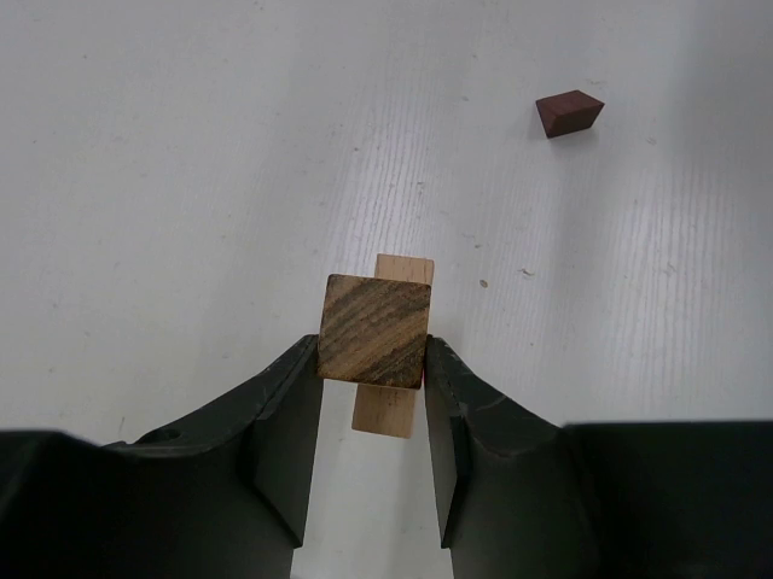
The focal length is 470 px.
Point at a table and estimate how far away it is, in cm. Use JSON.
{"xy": [181, 181], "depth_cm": 33.1}
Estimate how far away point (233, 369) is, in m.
0.305
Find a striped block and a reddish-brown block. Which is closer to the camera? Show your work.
Striped block: pixel (375, 345), depth ~ 13.0 cm
Reddish-brown block: pixel (569, 113), depth ~ 28.9 cm
Comparison: 13.0 < 28.9
Closer: striped block
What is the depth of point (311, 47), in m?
0.339
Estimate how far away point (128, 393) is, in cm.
30.9
